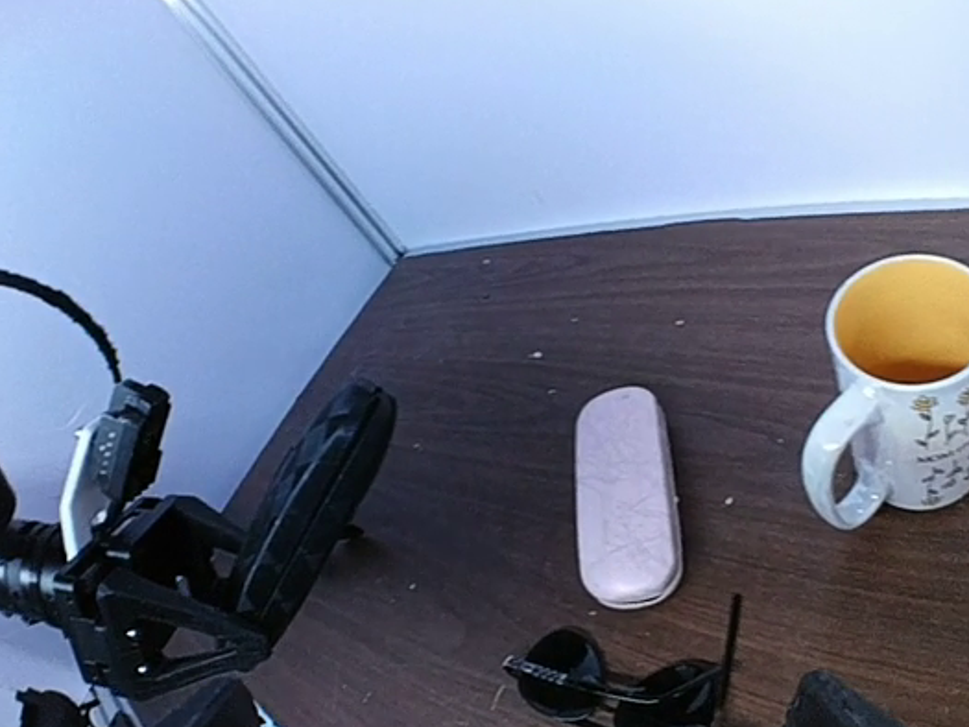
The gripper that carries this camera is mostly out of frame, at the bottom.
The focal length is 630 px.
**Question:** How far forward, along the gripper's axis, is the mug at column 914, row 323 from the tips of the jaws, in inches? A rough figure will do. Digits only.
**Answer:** 8

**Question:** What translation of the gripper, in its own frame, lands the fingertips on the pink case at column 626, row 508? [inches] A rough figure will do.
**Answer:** right by 3 / down by 5 / forward by 10

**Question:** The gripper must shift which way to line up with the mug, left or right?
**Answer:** right

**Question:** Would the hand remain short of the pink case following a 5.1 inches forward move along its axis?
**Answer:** Yes.

